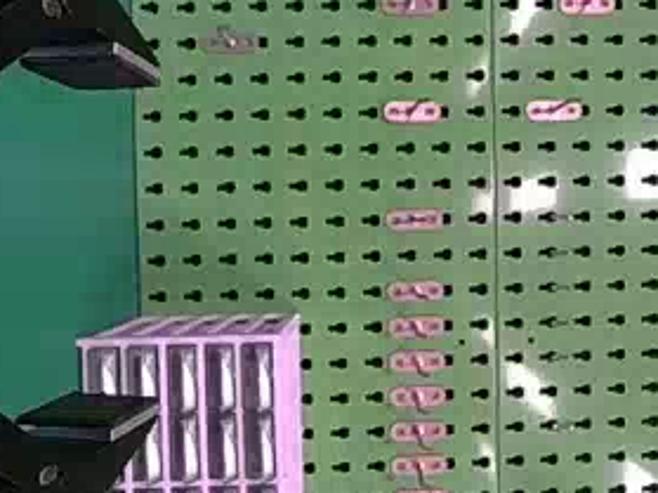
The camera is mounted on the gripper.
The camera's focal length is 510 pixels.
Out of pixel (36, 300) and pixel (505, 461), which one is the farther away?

Pixel (505, 461)

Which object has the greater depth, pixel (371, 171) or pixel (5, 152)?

Pixel (371, 171)

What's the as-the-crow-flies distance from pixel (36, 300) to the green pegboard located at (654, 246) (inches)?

30.7 inches

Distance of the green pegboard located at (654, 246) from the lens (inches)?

27.5 inches

